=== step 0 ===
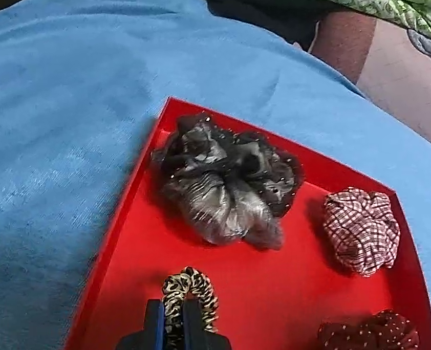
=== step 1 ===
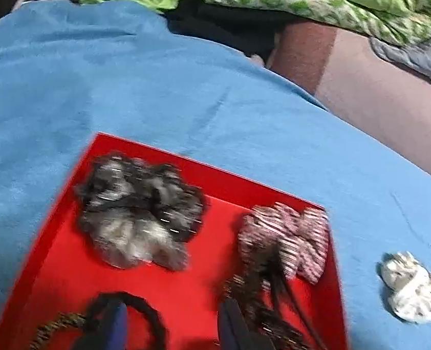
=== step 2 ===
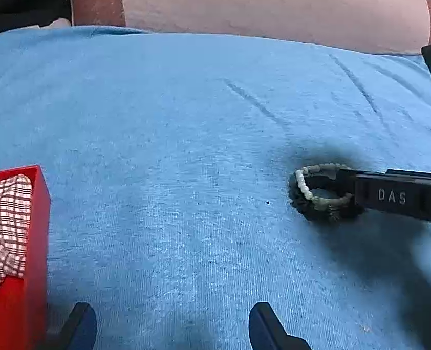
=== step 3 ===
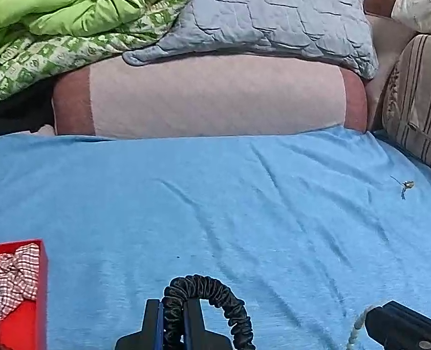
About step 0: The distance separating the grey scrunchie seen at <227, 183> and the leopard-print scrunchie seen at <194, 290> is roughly 3.2 inches.
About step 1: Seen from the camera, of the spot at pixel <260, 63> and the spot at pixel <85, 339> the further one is the spot at pixel <260, 63>.
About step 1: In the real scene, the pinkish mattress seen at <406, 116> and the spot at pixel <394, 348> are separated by 20.2 inches, point to point.
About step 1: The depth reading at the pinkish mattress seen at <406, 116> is 23.3 inches.
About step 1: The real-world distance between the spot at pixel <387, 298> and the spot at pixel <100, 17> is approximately 24.8 inches.
